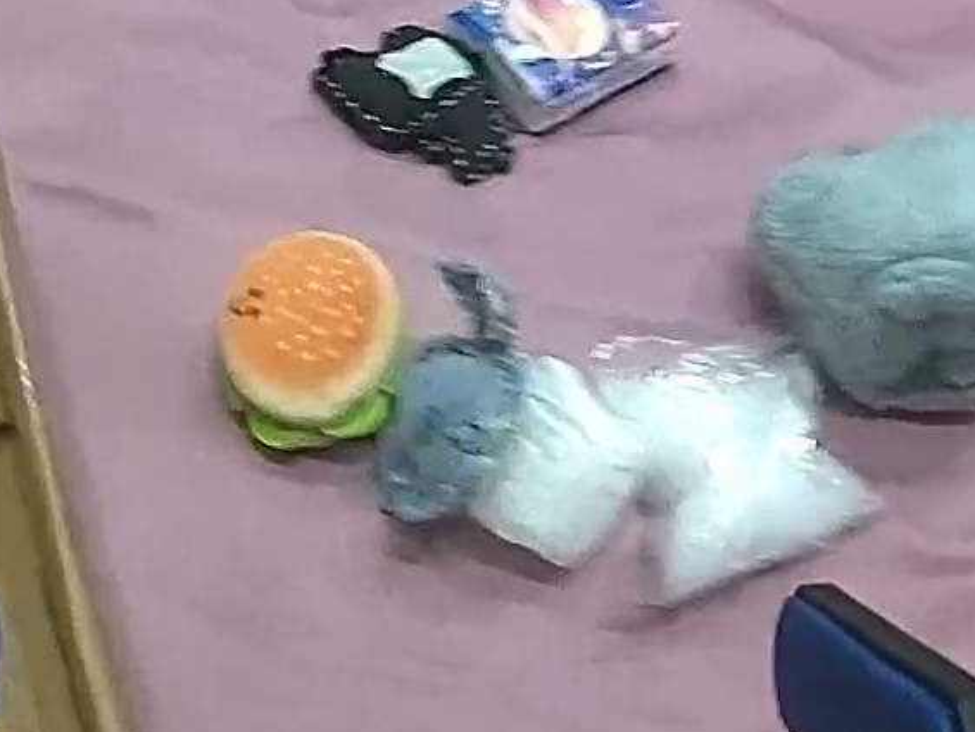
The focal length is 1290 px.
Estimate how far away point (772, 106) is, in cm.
45.9
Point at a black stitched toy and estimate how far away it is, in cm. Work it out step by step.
Location: (416, 94)
Opposite edges: (320, 56), (509, 129)
Size in pixels = √((509 − 320)² + (129 − 56)²) = 203 px
True size ≈ 6.8 cm
Depth = focal length × true size ÷ size in pixels = 1290 × 6.8 ÷ 203 = 43.2 cm
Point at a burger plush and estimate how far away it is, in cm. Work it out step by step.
Location: (311, 313)
Opposite edges: (309, 230), (309, 448)
Size in pixels = 448 − 230 = 218 px
True size ≈ 6.3 cm
Depth = focal length × true size ÷ size in pixels = 1290 × 6.3 ÷ 218 = 37.3 cm
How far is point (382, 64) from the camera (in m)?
0.426
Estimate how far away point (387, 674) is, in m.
0.324
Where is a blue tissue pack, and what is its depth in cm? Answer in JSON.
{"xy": [578, 31], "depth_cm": 44.9}
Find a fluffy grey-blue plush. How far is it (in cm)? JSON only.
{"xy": [924, 266], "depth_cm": 32.7}
